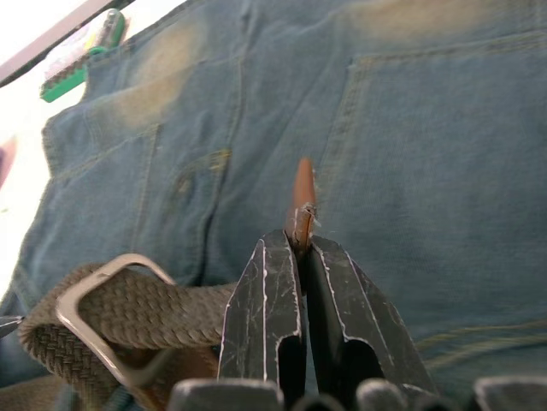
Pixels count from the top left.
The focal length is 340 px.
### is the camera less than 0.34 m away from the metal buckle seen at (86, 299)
Yep.

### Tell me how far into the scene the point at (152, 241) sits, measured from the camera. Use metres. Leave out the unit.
0.235

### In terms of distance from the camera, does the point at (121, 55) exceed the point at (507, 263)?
Yep.

